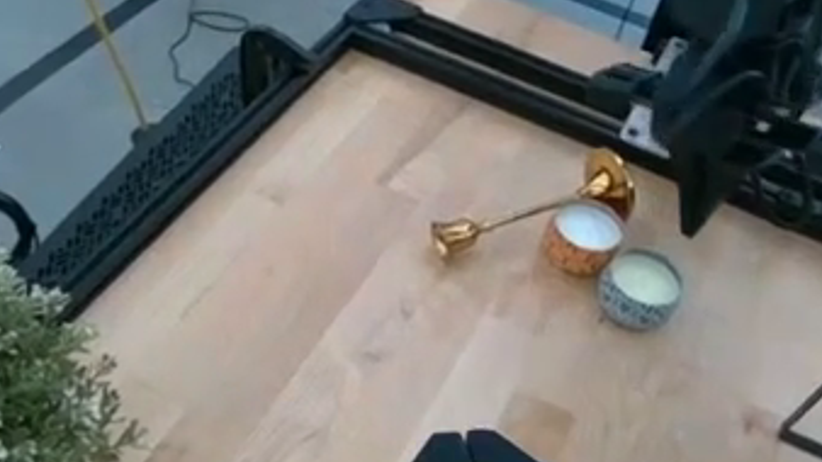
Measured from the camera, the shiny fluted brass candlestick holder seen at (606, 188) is 64.7 centimetres away.
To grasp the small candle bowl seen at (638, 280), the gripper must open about 6.3 centimetres.
